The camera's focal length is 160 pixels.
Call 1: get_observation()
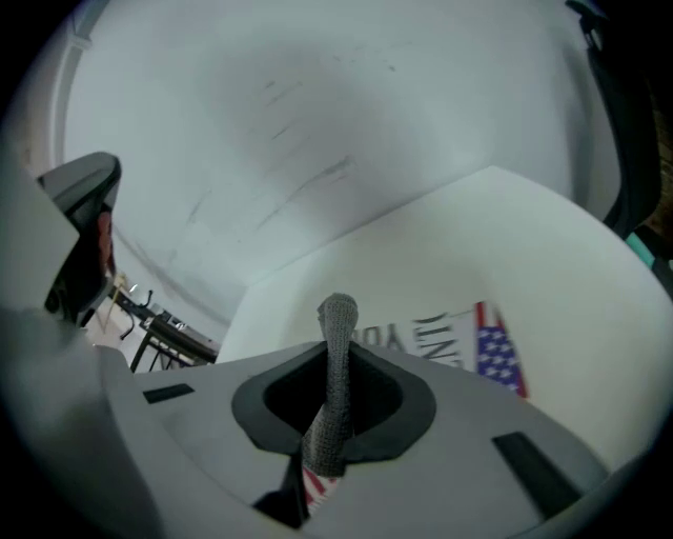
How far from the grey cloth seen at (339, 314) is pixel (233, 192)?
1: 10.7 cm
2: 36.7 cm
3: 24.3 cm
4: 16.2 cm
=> 2: 36.7 cm
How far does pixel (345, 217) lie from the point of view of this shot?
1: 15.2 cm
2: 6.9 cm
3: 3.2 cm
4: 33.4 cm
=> 4: 33.4 cm
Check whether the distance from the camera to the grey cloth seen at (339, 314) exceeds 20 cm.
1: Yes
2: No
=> 2: No
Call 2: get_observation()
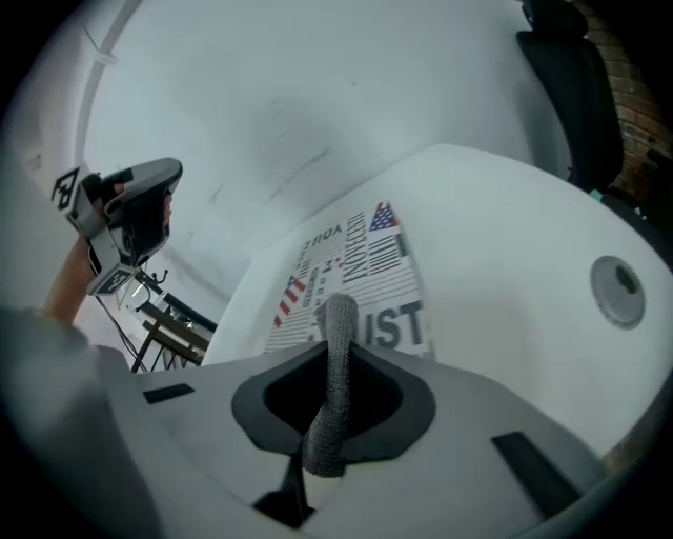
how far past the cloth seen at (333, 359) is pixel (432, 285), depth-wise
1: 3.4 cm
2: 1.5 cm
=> 1: 3.4 cm
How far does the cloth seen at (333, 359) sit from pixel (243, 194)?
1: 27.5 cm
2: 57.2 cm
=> 2: 57.2 cm
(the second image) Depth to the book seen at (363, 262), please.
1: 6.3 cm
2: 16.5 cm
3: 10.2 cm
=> 2: 16.5 cm
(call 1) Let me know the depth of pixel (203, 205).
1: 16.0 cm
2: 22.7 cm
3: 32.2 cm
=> 3: 32.2 cm
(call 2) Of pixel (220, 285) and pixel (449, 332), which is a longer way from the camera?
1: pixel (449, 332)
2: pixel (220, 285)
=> 2: pixel (220, 285)
